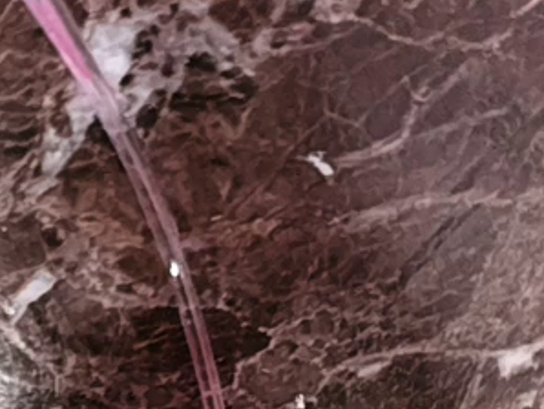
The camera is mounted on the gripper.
(1) Find the distance between the spot at pixel (181, 225) and the camera. Roughly is fine.
Solution: 10 cm
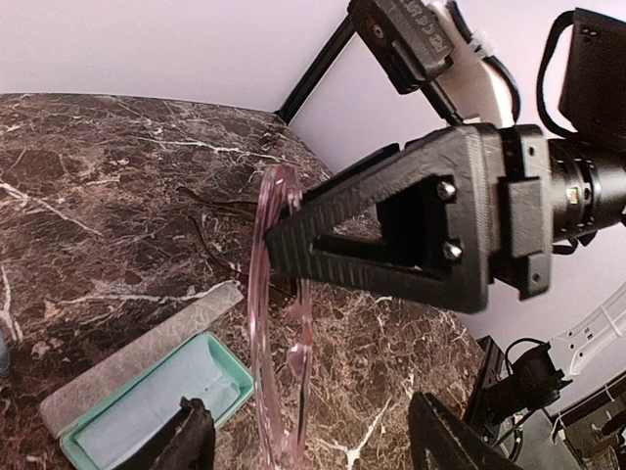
(2) Find the distance between the spot at pixel (529, 426) and the camera. Roughly is fine.
Solution: 48 cm
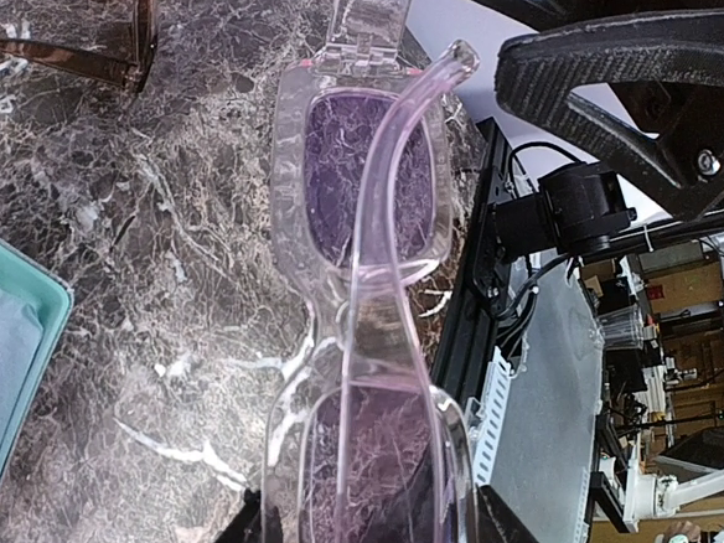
(3) Find the distance between the spot at pixel (522, 366) and the camera. Roughly is fine.
Solution: 44 cm
